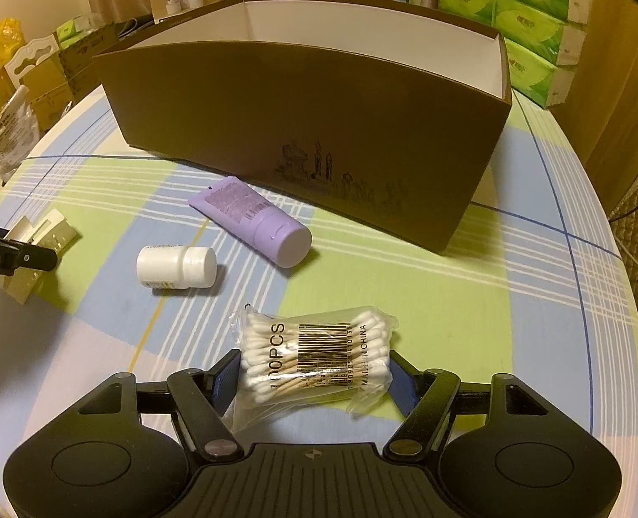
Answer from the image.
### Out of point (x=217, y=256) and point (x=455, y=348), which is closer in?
The closer one is point (x=455, y=348).

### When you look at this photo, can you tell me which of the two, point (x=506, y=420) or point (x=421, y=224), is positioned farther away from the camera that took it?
That would be point (x=421, y=224).

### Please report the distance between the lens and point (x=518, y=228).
Somewhere near 220 mm.

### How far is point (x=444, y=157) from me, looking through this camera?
Looks like 148 mm.

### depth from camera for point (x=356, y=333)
Depth: 129 mm.

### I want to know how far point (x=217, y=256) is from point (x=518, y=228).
Roughly 233 mm.

